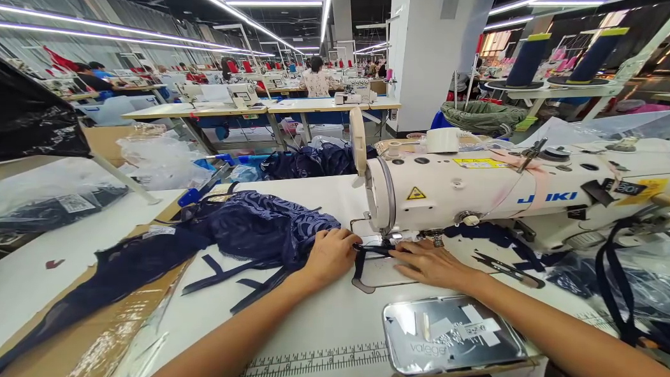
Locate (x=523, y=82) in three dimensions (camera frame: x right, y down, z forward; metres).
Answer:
(0.410, -0.308, 0.394)

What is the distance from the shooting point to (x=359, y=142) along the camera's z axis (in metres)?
0.24

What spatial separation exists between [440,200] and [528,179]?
0.10 meters

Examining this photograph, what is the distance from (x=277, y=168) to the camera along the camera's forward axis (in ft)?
2.69

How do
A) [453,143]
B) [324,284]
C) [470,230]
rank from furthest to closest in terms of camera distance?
[470,230] > [324,284] > [453,143]

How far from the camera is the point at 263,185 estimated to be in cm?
63.3

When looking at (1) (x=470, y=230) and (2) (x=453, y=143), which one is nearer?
(2) (x=453, y=143)

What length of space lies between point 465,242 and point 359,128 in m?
0.35

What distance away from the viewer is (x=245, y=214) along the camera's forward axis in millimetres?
455

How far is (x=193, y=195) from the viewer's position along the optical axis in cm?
69.8

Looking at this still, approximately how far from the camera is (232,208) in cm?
47.7

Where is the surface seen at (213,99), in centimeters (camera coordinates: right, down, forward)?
(-100.8, -99.7, 188.3)

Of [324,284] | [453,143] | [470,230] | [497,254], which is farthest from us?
[470,230]

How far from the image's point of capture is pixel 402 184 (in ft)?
0.67

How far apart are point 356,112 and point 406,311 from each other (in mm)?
366

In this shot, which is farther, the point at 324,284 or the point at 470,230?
the point at 470,230

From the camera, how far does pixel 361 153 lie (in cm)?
24.5

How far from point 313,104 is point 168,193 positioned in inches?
63.08

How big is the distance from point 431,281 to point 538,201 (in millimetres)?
207

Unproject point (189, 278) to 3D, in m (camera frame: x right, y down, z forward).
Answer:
(-0.248, 0.206, 0.384)

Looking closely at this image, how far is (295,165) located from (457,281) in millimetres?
656

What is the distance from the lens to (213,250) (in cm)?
42.4
